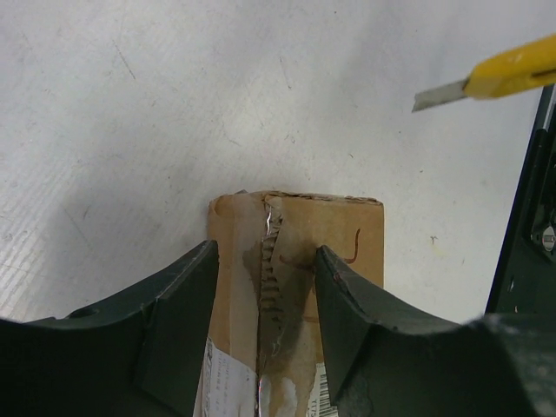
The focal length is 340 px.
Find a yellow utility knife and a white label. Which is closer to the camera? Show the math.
Yellow utility knife: pixel (522, 69), depth ~ 9.4 cm
White label: pixel (319, 391), depth ~ 15.3 cm
Depths: 9.4 < 15.3
Closer to the camera: yellow utility knife
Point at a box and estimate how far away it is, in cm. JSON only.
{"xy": [263, 365], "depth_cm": 14.0}
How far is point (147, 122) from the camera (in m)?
0.186
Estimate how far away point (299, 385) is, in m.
0.149
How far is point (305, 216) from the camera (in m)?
0.151
